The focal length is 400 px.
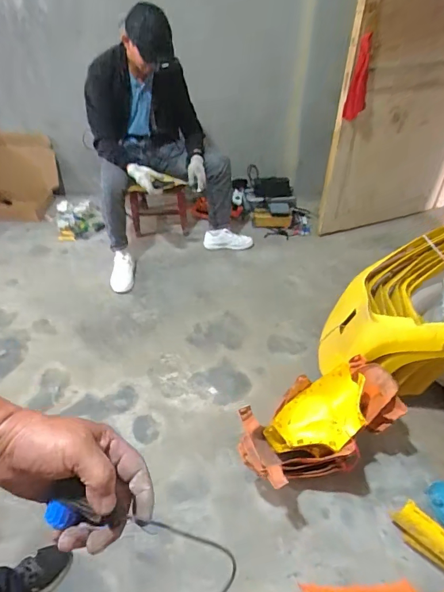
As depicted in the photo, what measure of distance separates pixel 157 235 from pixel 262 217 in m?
0.583

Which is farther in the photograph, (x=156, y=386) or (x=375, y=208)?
(x=375, y=208)

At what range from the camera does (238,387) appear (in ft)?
4.619

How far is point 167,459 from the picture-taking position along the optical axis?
4.124 ft

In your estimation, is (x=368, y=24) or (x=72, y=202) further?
(x=72, y=202)

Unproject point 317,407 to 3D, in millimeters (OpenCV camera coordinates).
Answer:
(278, 323, 1161)

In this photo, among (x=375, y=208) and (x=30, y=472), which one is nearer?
(x=30, y=472)

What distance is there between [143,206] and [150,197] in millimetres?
107

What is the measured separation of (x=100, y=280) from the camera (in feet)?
6.230

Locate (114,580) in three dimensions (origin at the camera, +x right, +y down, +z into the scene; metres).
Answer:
(-0.275, 0.727, 1.022)

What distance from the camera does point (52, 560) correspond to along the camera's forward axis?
0.995 m

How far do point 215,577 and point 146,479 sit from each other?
88.0 centimetres

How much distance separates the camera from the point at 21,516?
112.0cm

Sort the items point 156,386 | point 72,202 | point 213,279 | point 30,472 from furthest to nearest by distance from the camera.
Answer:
point 72,202
point 213,279
point 156,386
point 30,472

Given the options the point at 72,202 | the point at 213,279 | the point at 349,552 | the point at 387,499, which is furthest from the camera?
the point at 72,202

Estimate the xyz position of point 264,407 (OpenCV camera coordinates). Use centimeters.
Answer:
(15.9, 41.4, 148.2)

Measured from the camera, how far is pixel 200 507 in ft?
3.733

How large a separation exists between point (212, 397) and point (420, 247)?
87.2 cm

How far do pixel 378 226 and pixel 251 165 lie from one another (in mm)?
774

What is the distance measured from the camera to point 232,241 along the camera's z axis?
2.049 metres

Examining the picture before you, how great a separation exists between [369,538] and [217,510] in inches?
16.73

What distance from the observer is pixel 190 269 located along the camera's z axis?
1.946 meters

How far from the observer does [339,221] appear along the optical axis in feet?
6.888
